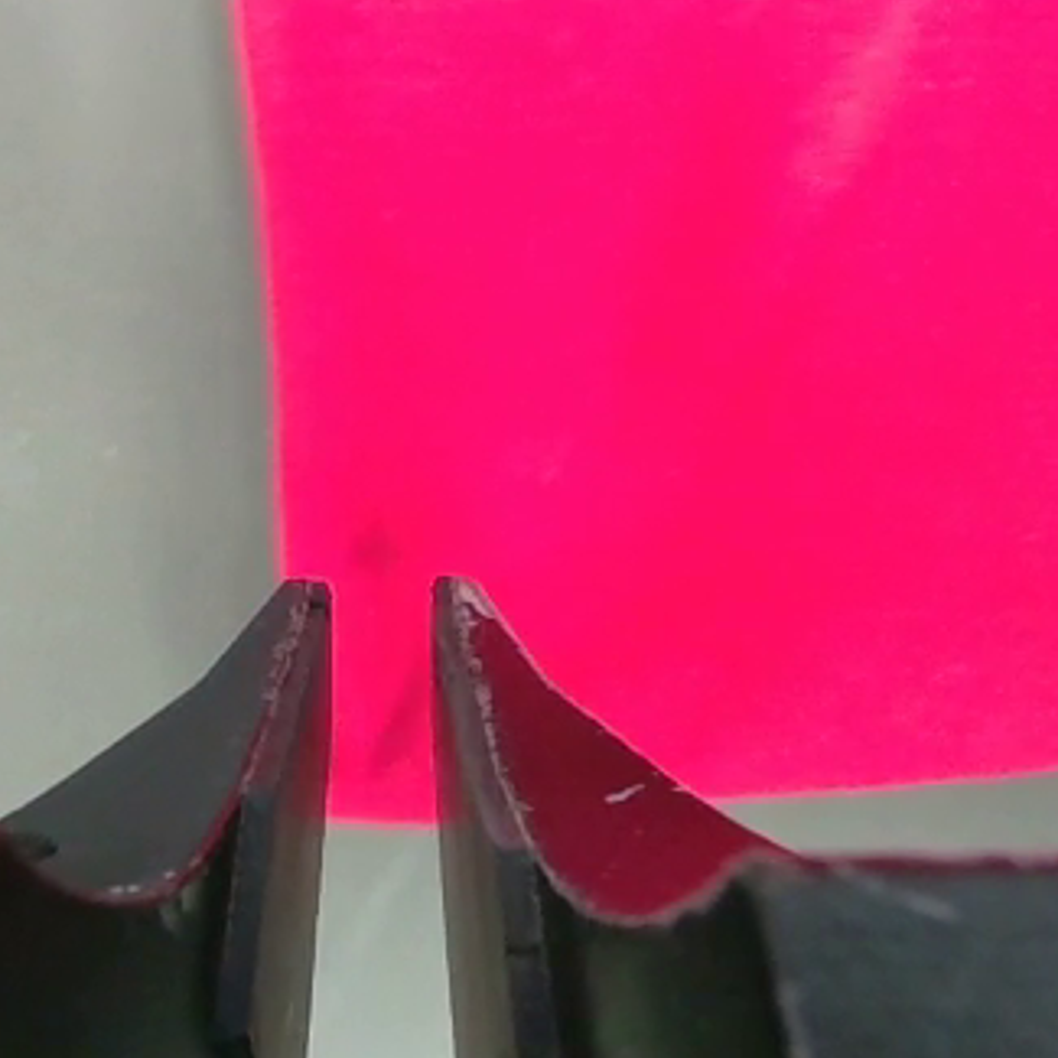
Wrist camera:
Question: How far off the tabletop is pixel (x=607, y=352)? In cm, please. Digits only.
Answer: 1.6

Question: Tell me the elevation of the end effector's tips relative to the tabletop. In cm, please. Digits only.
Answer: 3.3

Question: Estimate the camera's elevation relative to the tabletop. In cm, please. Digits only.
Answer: 17.8

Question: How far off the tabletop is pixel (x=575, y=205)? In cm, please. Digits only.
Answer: 1.5

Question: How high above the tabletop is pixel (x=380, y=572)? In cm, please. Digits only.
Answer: 1.7

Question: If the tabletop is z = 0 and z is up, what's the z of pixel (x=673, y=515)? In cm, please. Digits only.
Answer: 1.6

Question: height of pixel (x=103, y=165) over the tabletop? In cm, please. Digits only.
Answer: 0.0

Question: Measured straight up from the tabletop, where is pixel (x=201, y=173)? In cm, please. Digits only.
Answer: 0.0

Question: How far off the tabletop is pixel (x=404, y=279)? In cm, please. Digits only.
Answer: 1.6

